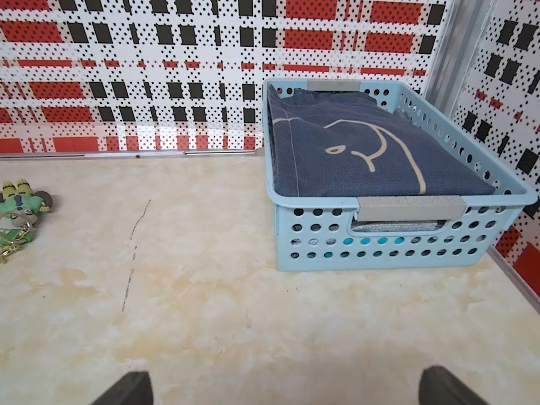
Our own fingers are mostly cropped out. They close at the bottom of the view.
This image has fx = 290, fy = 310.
(1) Work out how far left or right the dark cloth at pixel (312,172) is from the claw. Give it in mm. Format: JSON Count left as positive.
Solution: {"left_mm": -23}
(2) Where does the blue basket at pixel (323,241) sit, left or right, with respect to the gripper? Format: JSON
Solution: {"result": "right"}
(3) How far ahead along the tool axis is the blue basket at pixel (323,241) from the TCP? Give it in mm. Format: JSON
Solution: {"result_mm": 148}
(4) How far does the dark cloth at pixel (312,172) lie from the point of view of this shot? Give it in mm. Format: JSON
Solution: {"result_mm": 236}
